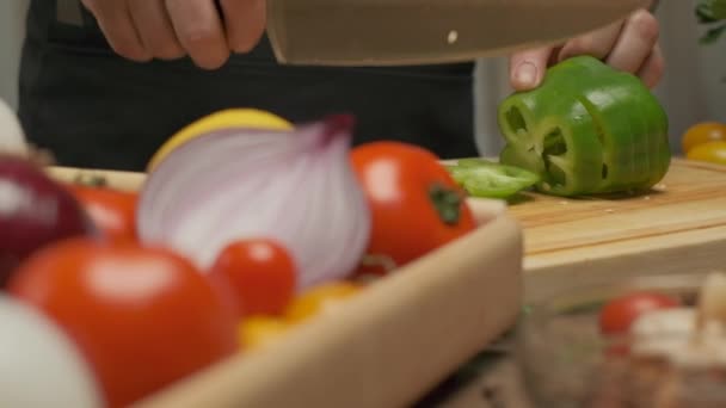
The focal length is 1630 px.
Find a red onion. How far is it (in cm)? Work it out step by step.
Pixel: (262, 198)
Opposite edges: (142, 193), (367, 203)
Size in pixels = √((367 - 142)² + (203 - 193)²) = 225 px
Actual size ≈ 7.7 cm
Distance from the camera = focal length × actual size / size in pixels = 1630 × 7.7 / 225 = 55.8 cm
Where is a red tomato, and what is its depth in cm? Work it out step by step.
Pixel: (408, 202)
Opposite edges: (380, 142), (431, 249)
Size in pixels = √((431 - 380)² + (249 - 142)²) = 119 px
Actual size ≈ 4.5 cm
Distance from the camera = focal length × actual size / size in pixels = 1630 × 4.5 / 119 = 61.6 cm
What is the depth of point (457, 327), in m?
0.57
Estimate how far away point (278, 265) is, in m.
0.52
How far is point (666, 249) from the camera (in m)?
0.85
